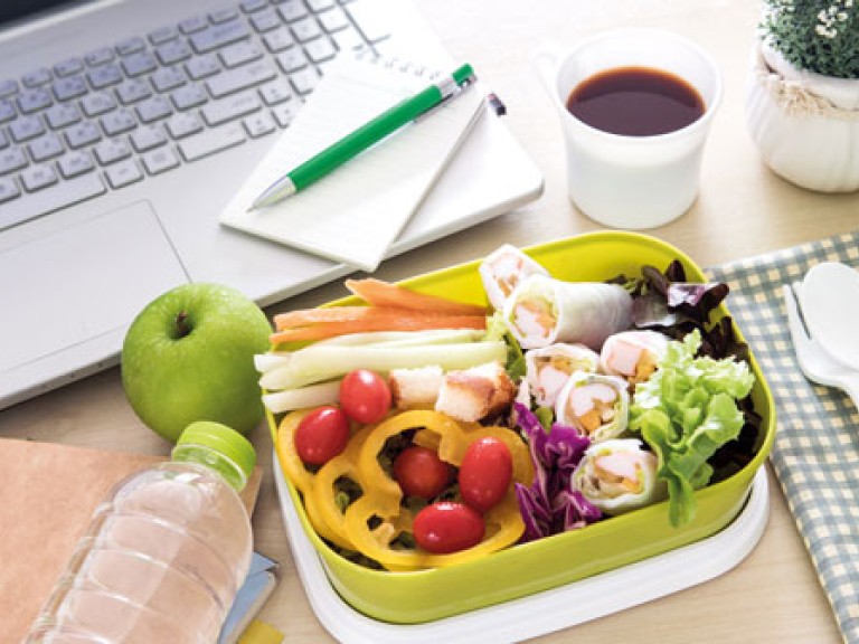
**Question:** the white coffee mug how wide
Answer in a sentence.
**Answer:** The white coffee mug measures 7.4 cm across.

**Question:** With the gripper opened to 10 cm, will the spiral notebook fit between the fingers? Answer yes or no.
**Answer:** yes

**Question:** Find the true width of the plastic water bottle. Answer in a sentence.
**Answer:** The real-world width of the plastic water bottle is close to 7.2 cm.

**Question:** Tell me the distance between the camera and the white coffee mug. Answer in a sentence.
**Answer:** Looking through the camera, the white coffee mug is about 90.9 cm away.

